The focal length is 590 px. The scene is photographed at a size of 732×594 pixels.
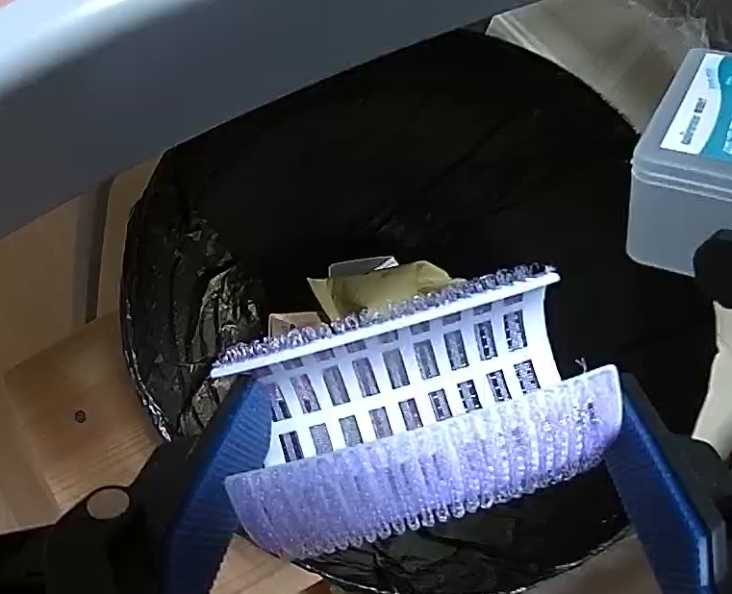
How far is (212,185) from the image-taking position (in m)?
0.24

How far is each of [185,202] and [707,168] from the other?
0.19 m

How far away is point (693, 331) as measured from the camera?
0.23 m

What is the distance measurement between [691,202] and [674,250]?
0.01m

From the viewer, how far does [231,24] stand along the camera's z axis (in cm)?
7.4

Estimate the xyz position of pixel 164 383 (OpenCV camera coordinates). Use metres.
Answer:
(-0.071, 0.031, 0.198)

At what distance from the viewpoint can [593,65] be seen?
1.07 metres

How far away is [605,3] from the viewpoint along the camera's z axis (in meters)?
1.12

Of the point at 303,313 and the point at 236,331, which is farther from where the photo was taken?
the point at 303,313

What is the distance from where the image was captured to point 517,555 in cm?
20.4

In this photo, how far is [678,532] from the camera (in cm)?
7.1

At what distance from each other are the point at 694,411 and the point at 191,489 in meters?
0.20

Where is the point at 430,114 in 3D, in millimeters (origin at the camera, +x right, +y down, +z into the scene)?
(30, -87, 273)

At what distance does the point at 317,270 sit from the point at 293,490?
0.883 feet

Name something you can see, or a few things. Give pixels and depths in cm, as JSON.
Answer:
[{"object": "split purple hair roller", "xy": [426, 434], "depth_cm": 8.7}, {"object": "black-lined bin", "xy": [437, 154], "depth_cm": 29.3}]

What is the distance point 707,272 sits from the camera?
0.10 metres

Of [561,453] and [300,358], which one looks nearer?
[561,453]

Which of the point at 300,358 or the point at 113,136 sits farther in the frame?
the point at 300,358
